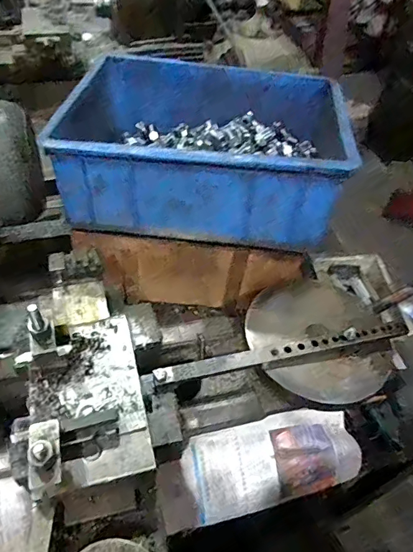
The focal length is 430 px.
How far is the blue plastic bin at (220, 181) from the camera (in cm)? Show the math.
Edge pixels: (38, 135), (358, 167)
Real span ≈ 50.0 cm
Span in pixels = √((358 - 38)² + (167 - 135)²) = 322 px
Depth = focal length · real span / span in pixels = 430 · 50.0 / 322 = 66.8 cm
